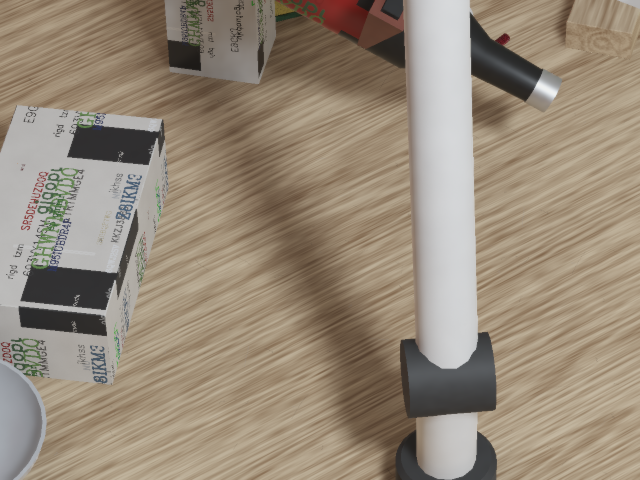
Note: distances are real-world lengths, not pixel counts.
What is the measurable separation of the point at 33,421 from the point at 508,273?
394mm

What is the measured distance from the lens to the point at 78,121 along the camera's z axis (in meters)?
2.233

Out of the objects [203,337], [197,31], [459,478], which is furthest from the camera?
[197,31]

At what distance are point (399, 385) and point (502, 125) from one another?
29.9cm

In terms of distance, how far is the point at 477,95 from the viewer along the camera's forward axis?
2359mm

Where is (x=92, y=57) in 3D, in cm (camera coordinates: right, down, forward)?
(-19.2, -15.4, 240.1)

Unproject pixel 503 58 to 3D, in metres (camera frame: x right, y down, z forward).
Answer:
(0.141, -0.140, 2.191)

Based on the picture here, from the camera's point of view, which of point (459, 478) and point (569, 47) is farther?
point (569, 47)

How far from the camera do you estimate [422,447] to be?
2.010 metres

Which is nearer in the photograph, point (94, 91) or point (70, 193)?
point (70, 193)

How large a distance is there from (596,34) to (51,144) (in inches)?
18.87

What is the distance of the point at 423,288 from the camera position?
6.313 feet

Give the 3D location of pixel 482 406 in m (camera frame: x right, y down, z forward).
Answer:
(0.112, 0.115, 1.960)

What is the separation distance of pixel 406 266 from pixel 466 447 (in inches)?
9.95

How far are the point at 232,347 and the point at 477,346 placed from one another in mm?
271

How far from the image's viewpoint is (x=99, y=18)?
7.994 ft

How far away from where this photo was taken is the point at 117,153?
220.6 cm

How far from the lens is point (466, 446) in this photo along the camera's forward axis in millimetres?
2002

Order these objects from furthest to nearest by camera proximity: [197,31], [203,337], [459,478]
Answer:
[197,31], [203,337], [459,478]

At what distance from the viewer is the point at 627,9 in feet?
7.833

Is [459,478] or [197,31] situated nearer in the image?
[459,478]

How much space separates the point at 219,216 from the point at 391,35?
251 mm

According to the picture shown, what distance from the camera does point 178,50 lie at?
236.5 centimetres
